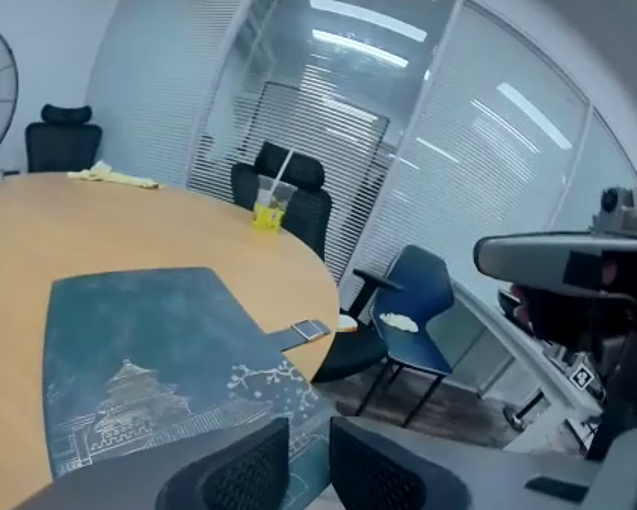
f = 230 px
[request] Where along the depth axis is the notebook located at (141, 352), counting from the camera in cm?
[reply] 10.9cm.
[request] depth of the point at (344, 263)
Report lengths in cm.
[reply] 137.0cm.
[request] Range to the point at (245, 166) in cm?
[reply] 96.9cm.
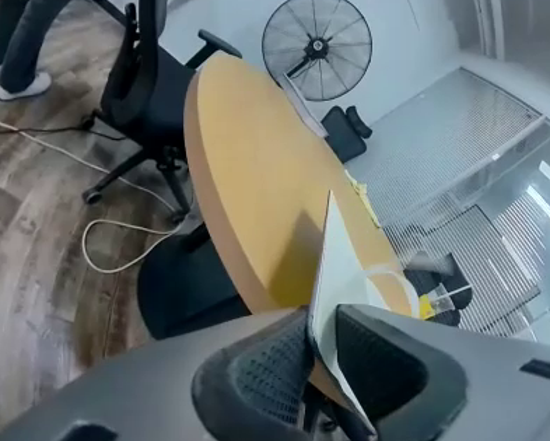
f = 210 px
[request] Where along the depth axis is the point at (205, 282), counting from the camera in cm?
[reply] 87.6cm.
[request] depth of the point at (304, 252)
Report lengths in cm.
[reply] 21.3cm.
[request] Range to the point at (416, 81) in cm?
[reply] 164.0cm.
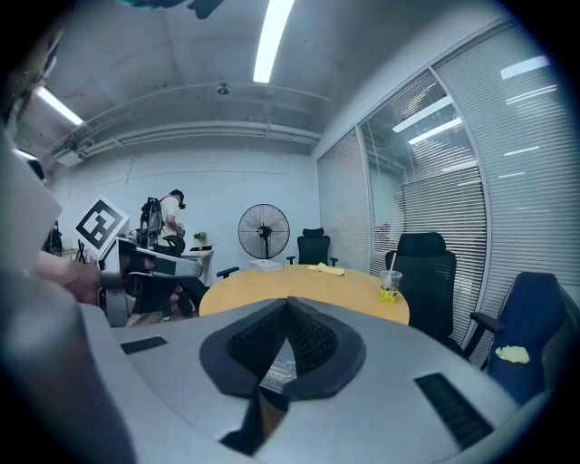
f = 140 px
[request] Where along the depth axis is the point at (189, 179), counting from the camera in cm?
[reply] 204.2cm.
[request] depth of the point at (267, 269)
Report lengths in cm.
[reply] 96.5cm.
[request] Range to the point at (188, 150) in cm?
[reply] 202.9cm.
